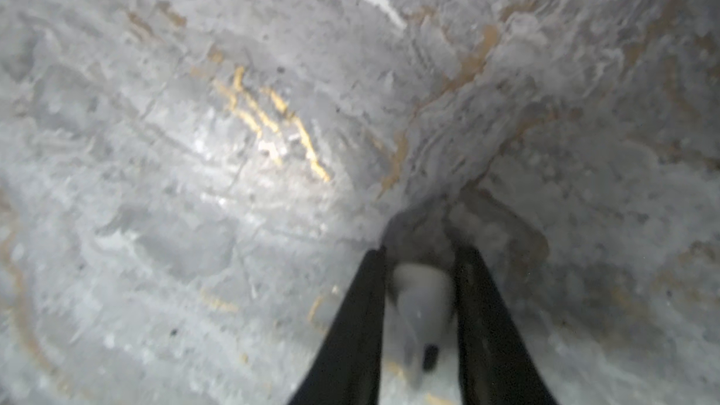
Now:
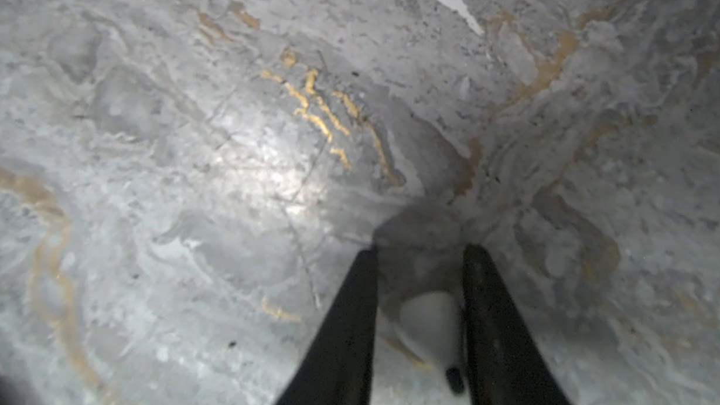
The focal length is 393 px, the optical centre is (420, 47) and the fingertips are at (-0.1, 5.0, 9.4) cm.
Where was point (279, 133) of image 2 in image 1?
[210, 129]
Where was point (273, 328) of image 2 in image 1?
[212, 317]
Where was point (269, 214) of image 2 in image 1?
[204, 207]
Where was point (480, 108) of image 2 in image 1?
[404, 102]
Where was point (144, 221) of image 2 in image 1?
[86, 215]
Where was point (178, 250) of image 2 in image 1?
[120, 242]
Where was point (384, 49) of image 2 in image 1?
[308, 45]
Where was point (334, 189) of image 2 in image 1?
[265, 183]
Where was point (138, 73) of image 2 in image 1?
[73, 72]
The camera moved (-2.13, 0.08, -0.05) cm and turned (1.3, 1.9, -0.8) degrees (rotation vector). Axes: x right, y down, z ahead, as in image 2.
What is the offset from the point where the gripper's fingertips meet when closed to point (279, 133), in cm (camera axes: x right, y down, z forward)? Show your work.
Same point in image 1: (210, 129)
Lens distortion: small
With the camera's turn undone = (210, 129) rotated by (-1.3, -1.9, 0.8) degrees = (191, 137)
Shift in x = 191 - 279 = -88 px
Pixels from centre = 191 - 420 = -229 px
Depth = (focal length * move right - pixels from centre * move ahead) / shift = (393 * (-2.13) - (-229) * (-0.05)) / (-88) = (-837.09 - 11.45) / (-88) = -848.54 / (-88) = 9.6 cm
Right of the camera = (x - centre x) * depth / focal length = (279 - 420) * 9.6 / 393 = -3.4 cm
Down from the camera = (y - centre y) * depth / focal length = (133 - 47) * 9.6 / 393 = 2.1 cm
From the fingertips = (right, down, depth) - fingertips = (-3.4, 2.1, 9.6) - (-0.1, 5.0, 9.4) = (-3.3, -2.9, 0.2) cm
If I closed now, would that point be between the fingertips? no
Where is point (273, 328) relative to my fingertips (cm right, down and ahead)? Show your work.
Same point in image 1: (212, 317)
Lens distortion: small
With the camera's turn undone = (212, 317) rotated by (-1.3, -1.9, 0.8) degrees = (187, 332)
Shift in x = 187 - 273 = -86 px
Pixels from centre = 187 - 420 = -233 px
Depth = (focal length * move right - pixels from centre * move ahead) / shift = (393 * (-2.13) - (-233) * (-0.05)) / (-86) = (-837.09 - 11.65) / (-86) = -848.74 / (-86) = 9.9 cm
Right of the camera: about -3.7 cm
Down from the camera: about 6.6 cm
From the fingertips = (right, down, depth) - fingertips = (-3.7, 6.6, 9.9) - (-0.1, 5.0, 9.4) = (-3.6, 1.6, 0.5) cm
If I closed now, would that point be between the fingertips? maybe
